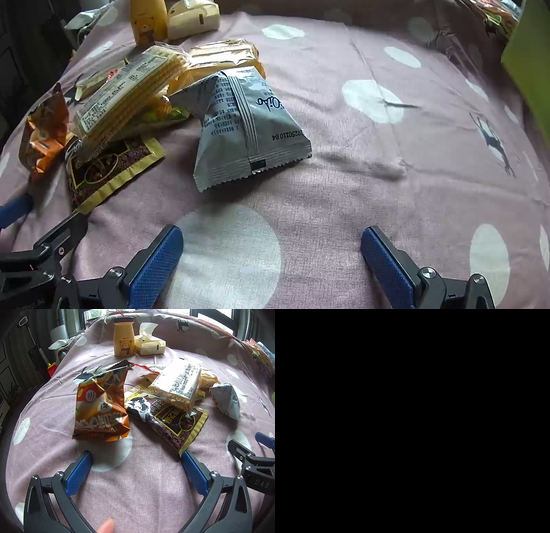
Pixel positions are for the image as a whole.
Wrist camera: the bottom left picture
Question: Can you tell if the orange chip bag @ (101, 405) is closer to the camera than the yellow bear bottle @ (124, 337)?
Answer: Yes.

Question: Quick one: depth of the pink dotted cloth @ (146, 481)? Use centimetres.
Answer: 8.7 cm.

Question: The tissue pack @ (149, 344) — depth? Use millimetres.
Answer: 257 mm.

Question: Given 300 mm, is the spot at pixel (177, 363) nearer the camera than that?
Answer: Yes.

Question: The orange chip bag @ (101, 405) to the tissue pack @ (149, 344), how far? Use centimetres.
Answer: 28.1 cm.

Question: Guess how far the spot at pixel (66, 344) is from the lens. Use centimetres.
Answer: 38.3 cm.

